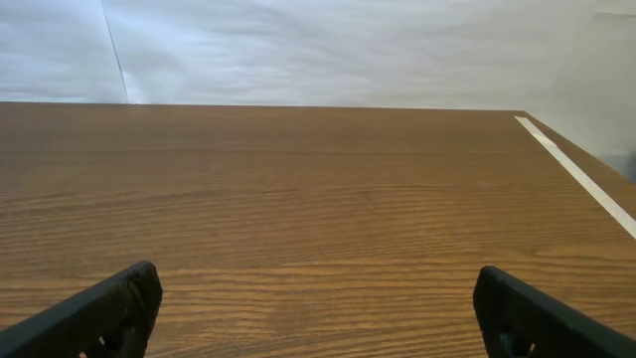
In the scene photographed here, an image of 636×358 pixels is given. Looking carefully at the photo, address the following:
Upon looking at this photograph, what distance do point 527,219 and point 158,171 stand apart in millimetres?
467

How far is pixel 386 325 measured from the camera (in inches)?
10.56

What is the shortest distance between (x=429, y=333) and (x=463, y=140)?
377 mm

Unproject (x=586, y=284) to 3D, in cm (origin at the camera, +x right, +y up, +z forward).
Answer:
(26.5, -10.1, 31.7)

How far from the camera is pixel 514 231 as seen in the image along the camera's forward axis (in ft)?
1.227

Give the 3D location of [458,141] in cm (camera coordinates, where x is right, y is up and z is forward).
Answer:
(23.6, 6.9, 54.4)

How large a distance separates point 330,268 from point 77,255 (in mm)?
241

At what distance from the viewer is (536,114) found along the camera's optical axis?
68.2 centimetres

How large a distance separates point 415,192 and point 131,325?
1.248 feet

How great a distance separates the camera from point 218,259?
31.3 centimetres

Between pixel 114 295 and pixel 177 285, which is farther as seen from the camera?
pixel 177 285

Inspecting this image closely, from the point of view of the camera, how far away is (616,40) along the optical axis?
0.603 metres

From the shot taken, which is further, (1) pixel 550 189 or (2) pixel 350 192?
(1) pixel 550 189

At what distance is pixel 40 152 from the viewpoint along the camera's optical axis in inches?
17.21

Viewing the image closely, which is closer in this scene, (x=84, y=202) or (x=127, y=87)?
(x=84, y=202)

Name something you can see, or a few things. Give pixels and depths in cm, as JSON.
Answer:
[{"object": "pale wall", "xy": [319, 50], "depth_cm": 56.1}]

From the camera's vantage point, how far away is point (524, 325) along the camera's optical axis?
0.076m

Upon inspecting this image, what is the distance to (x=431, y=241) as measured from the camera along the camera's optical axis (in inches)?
13.83
